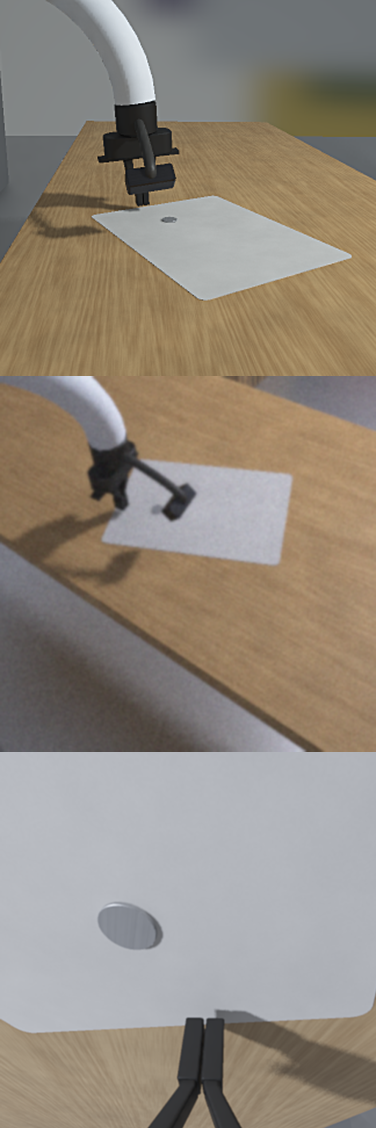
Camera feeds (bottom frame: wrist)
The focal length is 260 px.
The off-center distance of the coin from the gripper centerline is 2.7 cm left.
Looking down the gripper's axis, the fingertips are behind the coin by 0.8 cm.
